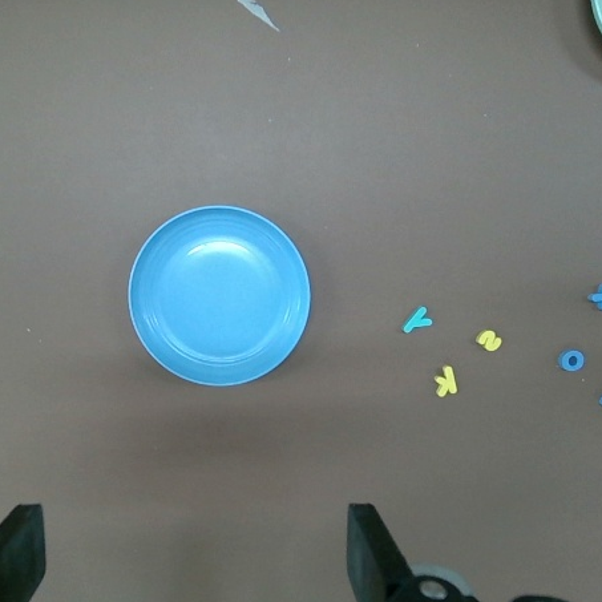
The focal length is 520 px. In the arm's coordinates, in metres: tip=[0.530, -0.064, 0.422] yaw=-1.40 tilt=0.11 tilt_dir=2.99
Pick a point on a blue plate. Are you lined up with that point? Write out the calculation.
Blue plate: pixel (219, 294)
Where the gripper would land: (233, 304)
Error right in the picture ≈ -0.015 m
Error up in the picture ≈ 0.012 m
Picture right, in the arm's axes = (cos(yaw), sin(yaw)) = (cos(-1.40), sin(-1.40)) = (0.170, -0.985)
Picture up, in the arm's axes = (-sin(yaw), cos(yaw)) = (0.985, 0.170)
Move = error right * picture right + error up * picture up = -0.015 * (0.170, -0.985) + 0.012 * (0.985, 0.170) = (0.009, 0.017) m
Goal = tip + move = (0.530, -0.064) + (0.009, 0.017) = (0.539, -0.047) m
Length of the move = sqrt(0.009^2 + 0.017^2) = 0.019 m
Lined up (within 0.02 m)? 0.019 < 0.02, so yes
